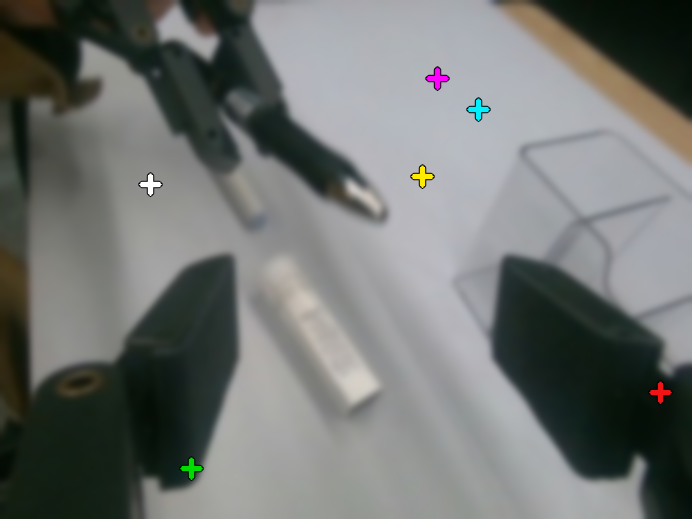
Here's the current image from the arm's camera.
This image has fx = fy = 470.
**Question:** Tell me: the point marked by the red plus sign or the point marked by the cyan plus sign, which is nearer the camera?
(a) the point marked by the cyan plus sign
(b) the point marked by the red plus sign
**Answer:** b

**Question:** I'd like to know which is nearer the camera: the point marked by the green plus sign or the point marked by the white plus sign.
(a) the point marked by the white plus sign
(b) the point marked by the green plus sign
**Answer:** b

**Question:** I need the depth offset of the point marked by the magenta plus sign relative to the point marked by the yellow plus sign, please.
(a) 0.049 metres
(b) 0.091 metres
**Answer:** b

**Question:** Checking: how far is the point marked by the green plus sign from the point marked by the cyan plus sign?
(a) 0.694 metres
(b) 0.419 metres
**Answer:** b

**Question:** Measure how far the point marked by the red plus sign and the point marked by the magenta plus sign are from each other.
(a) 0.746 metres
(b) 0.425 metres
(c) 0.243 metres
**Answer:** b

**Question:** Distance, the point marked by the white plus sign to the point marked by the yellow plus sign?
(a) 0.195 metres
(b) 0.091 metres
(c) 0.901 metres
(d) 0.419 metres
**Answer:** a

